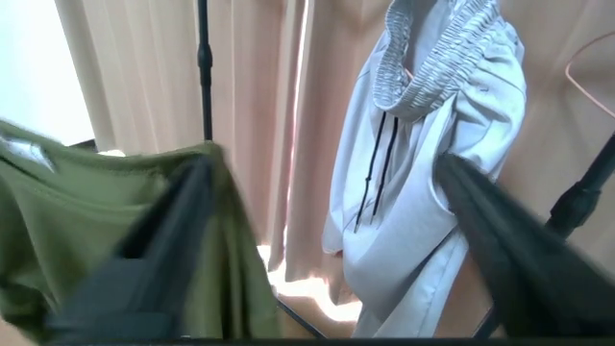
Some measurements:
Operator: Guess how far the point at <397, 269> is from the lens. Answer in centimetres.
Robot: 36 cm
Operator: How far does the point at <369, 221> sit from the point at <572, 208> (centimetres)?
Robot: 25 cm
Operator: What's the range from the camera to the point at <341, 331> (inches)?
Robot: 41 in
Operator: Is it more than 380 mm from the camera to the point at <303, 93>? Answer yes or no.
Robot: yes
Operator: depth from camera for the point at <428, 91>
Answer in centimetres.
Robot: 30 cm
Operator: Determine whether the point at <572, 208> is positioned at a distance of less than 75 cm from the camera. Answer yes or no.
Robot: yes
